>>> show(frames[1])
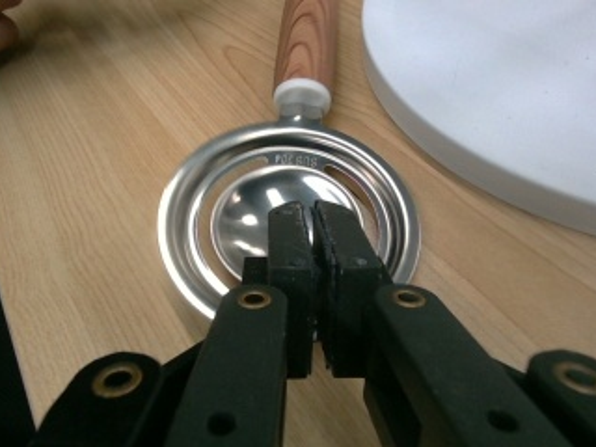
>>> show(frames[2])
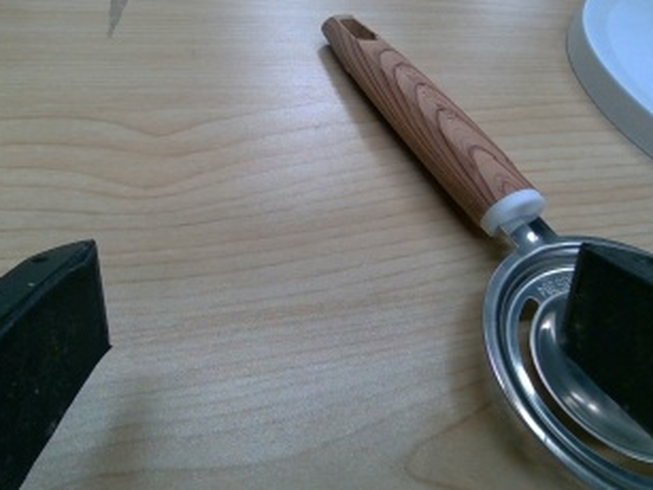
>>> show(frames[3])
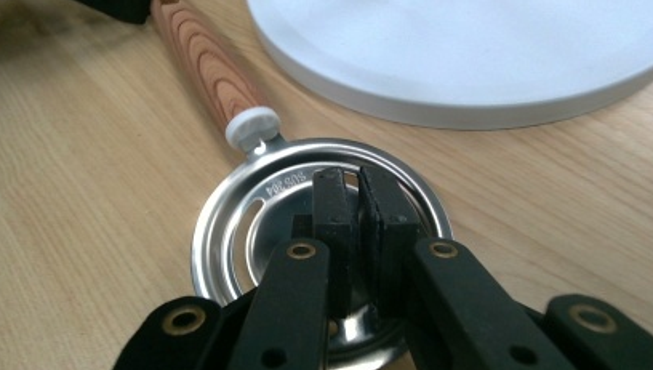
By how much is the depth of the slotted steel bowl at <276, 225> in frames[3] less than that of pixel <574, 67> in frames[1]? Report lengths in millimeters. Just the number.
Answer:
34
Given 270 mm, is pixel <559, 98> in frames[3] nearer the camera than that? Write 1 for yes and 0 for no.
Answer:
1
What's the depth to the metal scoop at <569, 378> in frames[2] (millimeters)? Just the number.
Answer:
115
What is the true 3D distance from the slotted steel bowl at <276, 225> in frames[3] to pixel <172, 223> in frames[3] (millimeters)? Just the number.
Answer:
47
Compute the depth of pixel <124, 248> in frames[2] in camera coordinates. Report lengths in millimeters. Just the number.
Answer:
127
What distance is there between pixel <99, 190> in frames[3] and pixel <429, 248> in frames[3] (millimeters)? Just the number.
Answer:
127
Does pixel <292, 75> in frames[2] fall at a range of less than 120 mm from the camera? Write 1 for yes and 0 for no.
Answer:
0
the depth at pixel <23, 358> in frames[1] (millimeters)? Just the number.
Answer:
118
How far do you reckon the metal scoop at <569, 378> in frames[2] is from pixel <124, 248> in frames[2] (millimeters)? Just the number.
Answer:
120
